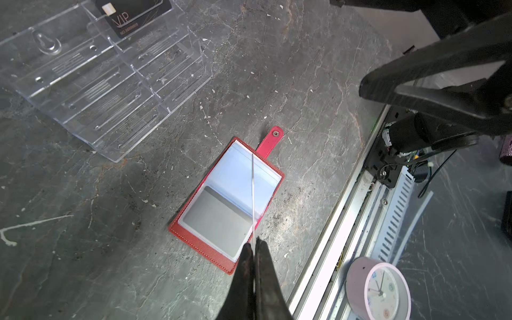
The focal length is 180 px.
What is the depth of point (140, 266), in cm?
22.5
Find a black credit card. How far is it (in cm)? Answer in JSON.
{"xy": [128, 14], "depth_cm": 22.5}
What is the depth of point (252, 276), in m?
0.07
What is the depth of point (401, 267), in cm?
31.5
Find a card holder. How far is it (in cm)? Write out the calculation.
Position in the image: (212, 223)
Edge pixels: (210, 169), (266, 209)
Span in pixels = sqrt((266 - 210)^2 + (209 - 169)^2) = 69 px
Actual span: about 10.1 cm
Depth = focal length * actual span / span in pixels = 180 * 10.1 / 69 = 26.3 cm
